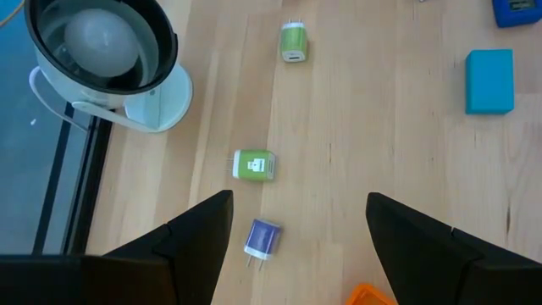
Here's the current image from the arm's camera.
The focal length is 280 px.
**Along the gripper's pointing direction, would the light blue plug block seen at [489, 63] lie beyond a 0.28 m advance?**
No.

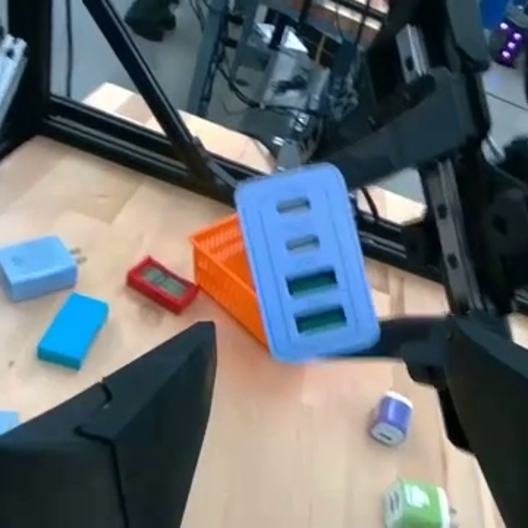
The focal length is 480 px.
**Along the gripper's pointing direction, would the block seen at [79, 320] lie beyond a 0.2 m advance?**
Yes.

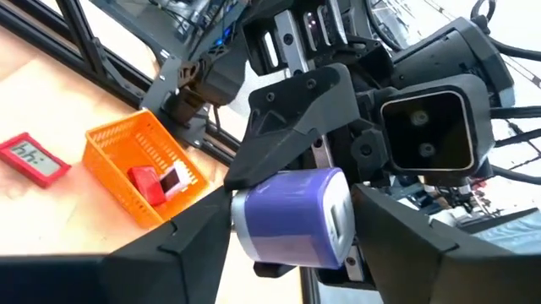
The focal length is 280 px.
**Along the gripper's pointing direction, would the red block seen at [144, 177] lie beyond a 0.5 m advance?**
No.

